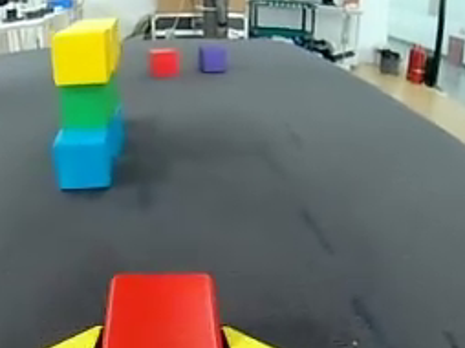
How wide is the blue cube at <81, 151>, so I know how far to open the claw in inches? Just the number. 1.3
Tell me how far it is between the yellow cube at <85, 50> and the green cube at <85, 105>. In inches, please. Just the number. 1.4
Say how far the red cube at <162, 332> is from the blue cube at <81, 151>. In inches, please. Just the number. 5.7
